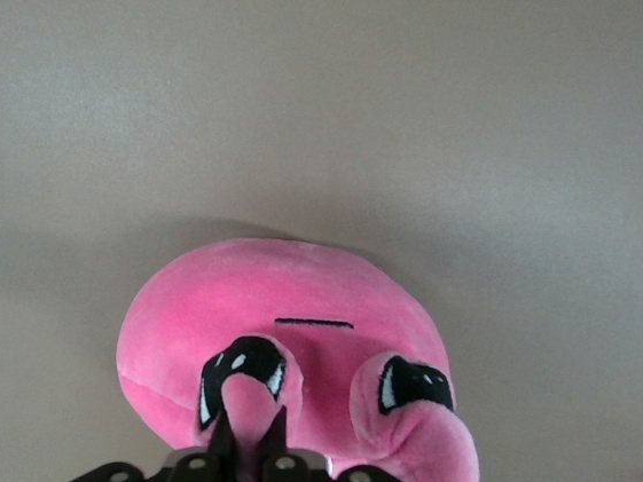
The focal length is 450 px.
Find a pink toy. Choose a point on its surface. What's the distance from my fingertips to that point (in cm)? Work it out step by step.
Where the fingertips would meet: pixel (251, 447), depth ~ 16.4 cm
Pink toy: pixel (249, 326), depth ~ 19.1 cm
Forward = object depth - fingertip depth = 19.1 - 16.4 = 2.7 cm
Right of the fingertips ~ -0.3 cm
Down from the fingertips ~ -4.2 cm
Distance = sqrt(forward**2 + right**2 + down**2) = sqrt(2.7**2 + (-0.3)**2 + (-4.2)**2) = 5.0 cm
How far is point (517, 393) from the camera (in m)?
0.35
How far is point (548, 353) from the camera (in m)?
0.35
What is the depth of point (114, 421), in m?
0.34
